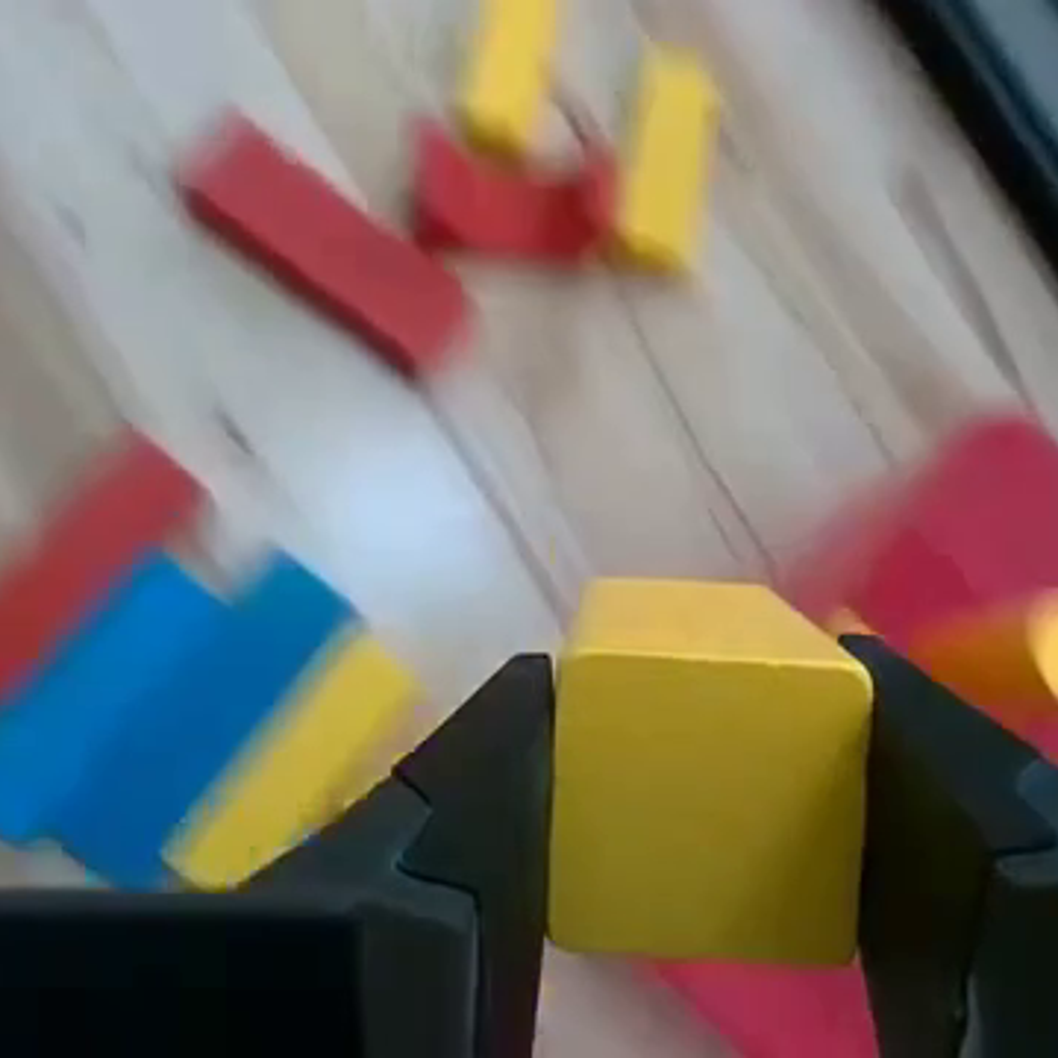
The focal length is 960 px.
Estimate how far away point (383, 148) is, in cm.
30.8
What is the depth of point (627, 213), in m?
0.305
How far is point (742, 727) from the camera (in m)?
0.086
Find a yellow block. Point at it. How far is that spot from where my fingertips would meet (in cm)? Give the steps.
Where the fingertips would meet: at (662, 694), depth ≈ 10.9 cm
Yellow block: at (1033, 653), depth ≈ 26.2 cm
Ahead = object depth - fingertip depth = 26.2 - 10.9 = 15.3 cm
Right of the fingertips ≈ 11.7 cm
Down from the fingertips ≈ 1.5 cm
Total distance = sqrt(ahead^2 + right^2 + down^2) = sqrt(15.3^2 + 11.7^2 + 1.5^2) = 19.3 cm
